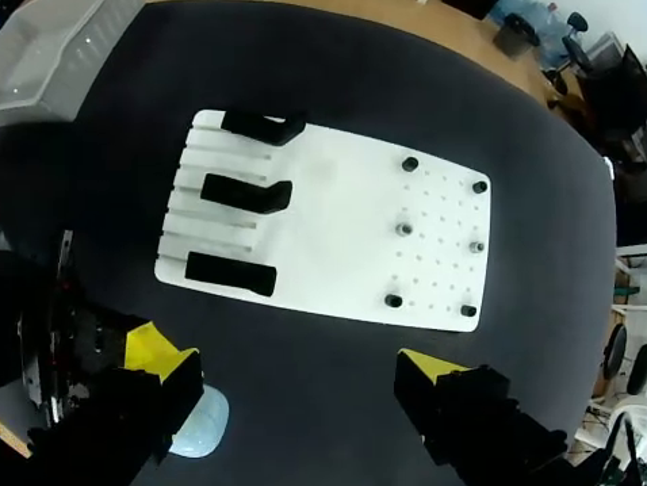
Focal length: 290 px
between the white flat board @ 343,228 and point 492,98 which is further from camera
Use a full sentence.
From the camera's viewpoint, the farther of the white flat board @ 343,228 and point 492,98 is point 492,98.

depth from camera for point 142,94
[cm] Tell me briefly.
The range from the camera to point 142,94 is 22.6 centimeters.

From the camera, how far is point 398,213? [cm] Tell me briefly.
Point 398,213 appears at a camera distance of 24.1 centimeters.

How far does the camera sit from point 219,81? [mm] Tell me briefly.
The range from the camera to point 219,81 is 238 millimeters.

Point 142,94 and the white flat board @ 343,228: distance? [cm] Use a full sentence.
The straight-line distance between point 142,94 and the white flat board @ 343,228 is 24.9 centimeters.

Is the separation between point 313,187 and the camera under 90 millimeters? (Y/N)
N

